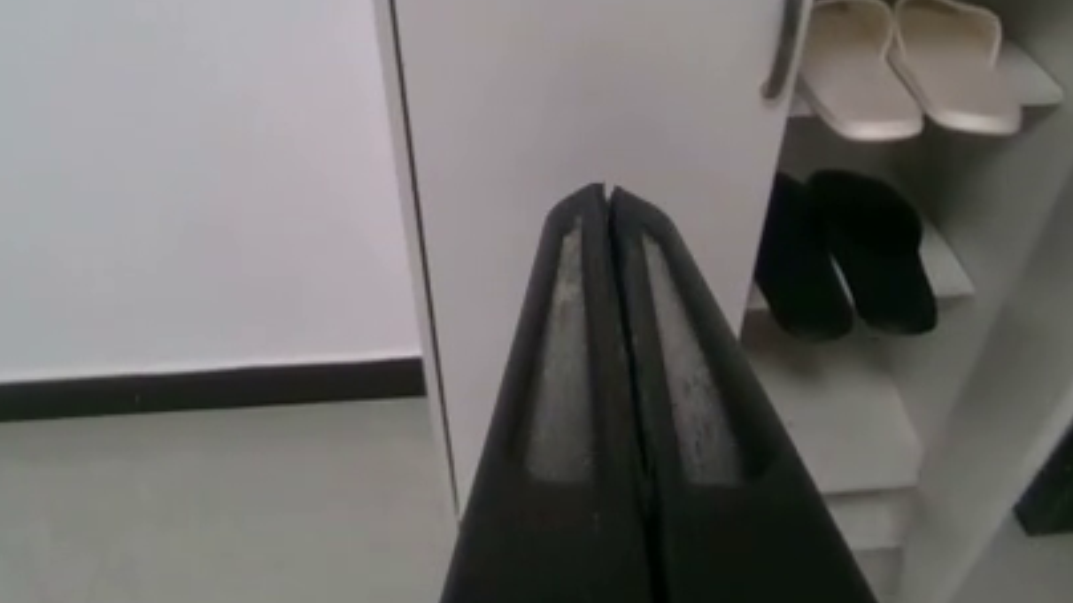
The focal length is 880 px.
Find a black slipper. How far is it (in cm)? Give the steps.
Location: (867, 219)
Edge pixels: (839, 268), (920, 228)
Size in pixels = sqrt((920 - 839)^2 + (268 - 228)^2) = 90 px
Real size ≈ 8.2 cm
Distance = focal length * real size / size in pixels = 880 * 8.2 / 90 = 80.2 cm
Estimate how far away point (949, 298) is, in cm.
79.6
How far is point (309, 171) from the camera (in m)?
0.855
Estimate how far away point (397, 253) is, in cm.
93.6
